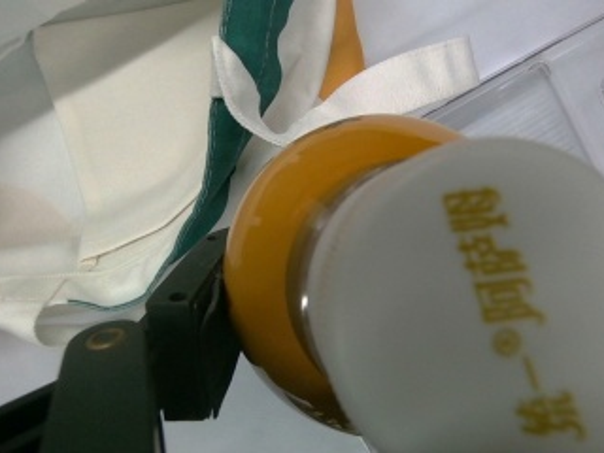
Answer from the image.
Query: In the actual world, the white cap at <491, 291> is how far from the surface at <563, 63>?
Result: 0.327 m
Query: The white cap at <491, 291> — depth?
Result: 0.050 m
Query: Compute the norm of the vector from the surface at <174, 263> to the surface at <87, 106>.
Result: 0.133 m
